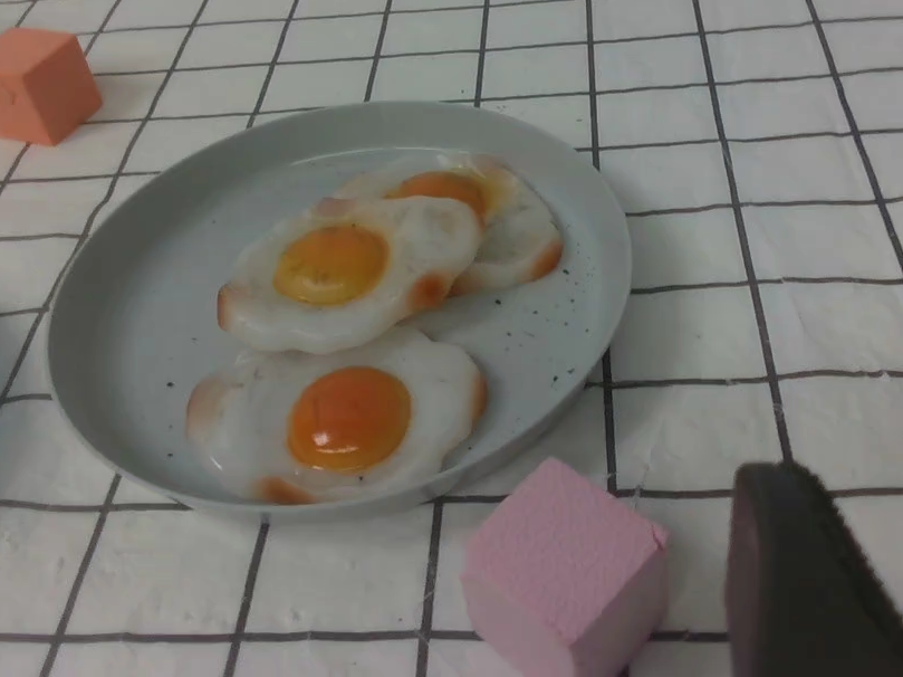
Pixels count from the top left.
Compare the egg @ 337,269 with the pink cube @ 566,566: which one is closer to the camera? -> the pink cube
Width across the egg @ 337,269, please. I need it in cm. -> 8.8 centimeters
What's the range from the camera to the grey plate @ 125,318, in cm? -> 34.3 centimeters
